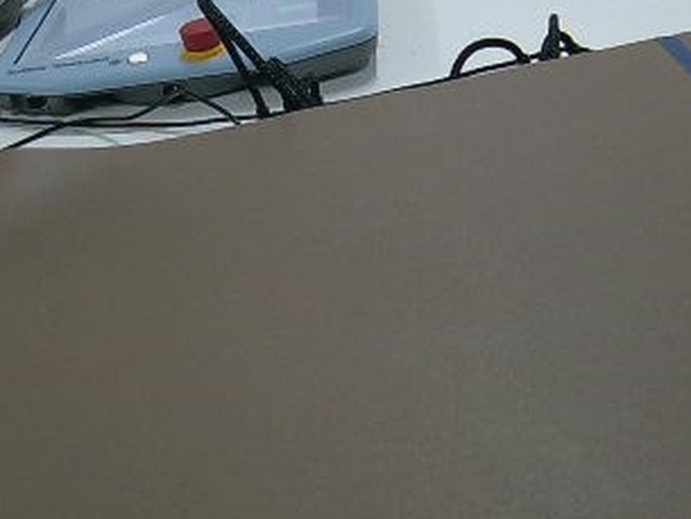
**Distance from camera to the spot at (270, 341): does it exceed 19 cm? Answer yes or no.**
yes

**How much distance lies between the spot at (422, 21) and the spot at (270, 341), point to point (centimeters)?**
roughly 51.5 cm

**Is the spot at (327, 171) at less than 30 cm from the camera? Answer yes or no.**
no

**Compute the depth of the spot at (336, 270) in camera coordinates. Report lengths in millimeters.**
roughly 403 mm

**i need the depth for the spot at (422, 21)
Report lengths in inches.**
roughly 32.8 in

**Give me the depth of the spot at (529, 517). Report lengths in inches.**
roughly 11.7 in

